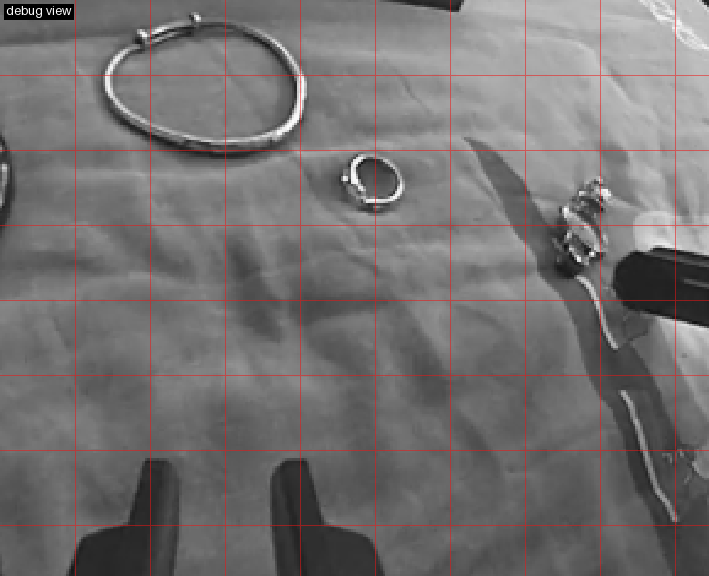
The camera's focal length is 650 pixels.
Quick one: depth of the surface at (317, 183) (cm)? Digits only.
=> 20.5
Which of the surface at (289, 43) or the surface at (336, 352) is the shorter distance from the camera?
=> surface at (336, 352)
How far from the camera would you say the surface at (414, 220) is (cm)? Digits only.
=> 20.9
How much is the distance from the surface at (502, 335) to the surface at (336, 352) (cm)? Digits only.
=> 5.5
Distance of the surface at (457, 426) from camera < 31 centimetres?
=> Yes
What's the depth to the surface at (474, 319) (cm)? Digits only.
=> 19.6
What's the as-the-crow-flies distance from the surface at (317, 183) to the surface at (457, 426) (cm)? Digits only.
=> 8.7
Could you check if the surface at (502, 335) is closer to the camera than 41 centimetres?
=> Yes
